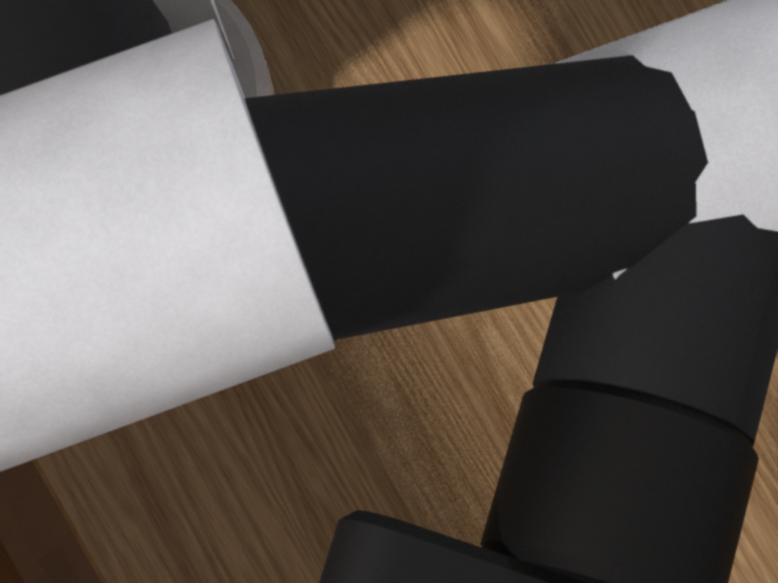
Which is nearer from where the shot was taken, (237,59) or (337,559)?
(337,559)

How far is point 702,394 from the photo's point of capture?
1.178 ft

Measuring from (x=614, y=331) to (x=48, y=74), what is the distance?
139mm

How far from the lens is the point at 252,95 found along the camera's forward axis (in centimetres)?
53.0

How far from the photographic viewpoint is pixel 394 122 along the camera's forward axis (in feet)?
1.097

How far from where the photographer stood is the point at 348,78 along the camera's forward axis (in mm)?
566

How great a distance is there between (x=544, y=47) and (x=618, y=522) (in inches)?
10.18

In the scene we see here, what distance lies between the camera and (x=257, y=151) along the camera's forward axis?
11.48 inches

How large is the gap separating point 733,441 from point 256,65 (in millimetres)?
238

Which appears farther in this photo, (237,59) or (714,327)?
(237,59)

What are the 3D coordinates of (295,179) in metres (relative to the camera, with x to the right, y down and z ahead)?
(-0.019, -0.022, 0.318)

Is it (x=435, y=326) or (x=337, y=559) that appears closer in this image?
(x=337, y=559)

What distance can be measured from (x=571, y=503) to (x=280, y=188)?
0.099 m

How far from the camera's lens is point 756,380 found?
370mm

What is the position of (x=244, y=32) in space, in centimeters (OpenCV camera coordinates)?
(-4.8, -8.7, 53.3)

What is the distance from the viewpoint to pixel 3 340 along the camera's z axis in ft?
0.959

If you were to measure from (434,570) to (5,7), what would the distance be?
0.154 meters

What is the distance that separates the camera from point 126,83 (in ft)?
0.987

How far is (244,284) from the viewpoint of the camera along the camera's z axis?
0.970 ft

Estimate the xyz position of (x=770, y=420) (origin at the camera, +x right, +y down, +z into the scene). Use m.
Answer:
(0.133, 0.045, 0.556)
